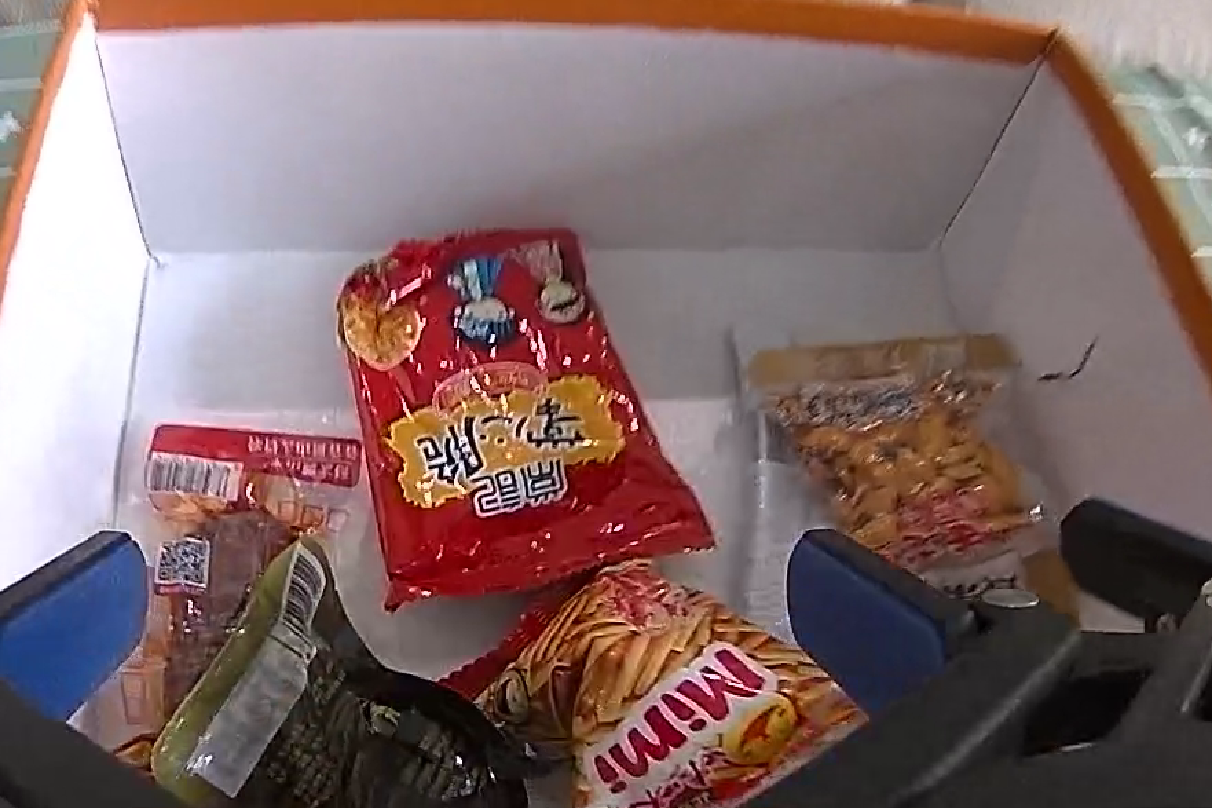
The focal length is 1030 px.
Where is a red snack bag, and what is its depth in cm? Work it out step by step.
Position in the image: (519, 468)
Edges: (364, 433), (632, 387)
Apparent span = √((632 − 364)² + (433 − 387)²) = 272 px
Real span ≈ 7.7 cm
Distance from the camera = focal length × real span / apparent span = 1030 × 7.7 / 272 = 29.2 cm
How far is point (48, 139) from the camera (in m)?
0.22
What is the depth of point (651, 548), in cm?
26.7
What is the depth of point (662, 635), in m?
0.23
